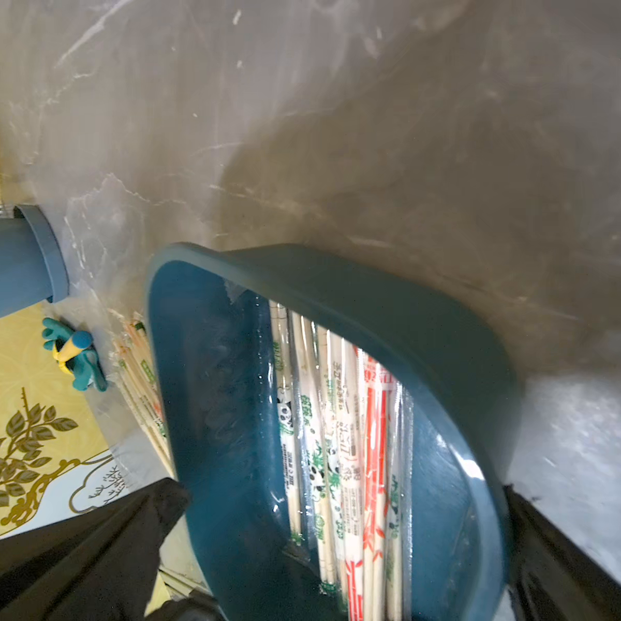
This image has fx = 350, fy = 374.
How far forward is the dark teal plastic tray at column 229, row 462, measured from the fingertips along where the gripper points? Only counting the approach direction, the dark teal plastic tray at column 229, row 462 is forward of the fingertip plane by 4.2 inches.
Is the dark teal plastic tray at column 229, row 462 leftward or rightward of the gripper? With respect to the fingers, the dark teal plastic tray at column 229, row 462 is located on the left.
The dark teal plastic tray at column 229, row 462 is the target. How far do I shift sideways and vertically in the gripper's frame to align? The alignment correction needed for the dark teal plastic tray at column 229, row 462 in the end effector's frame is 2.3 inches left and 4.0 inches down.
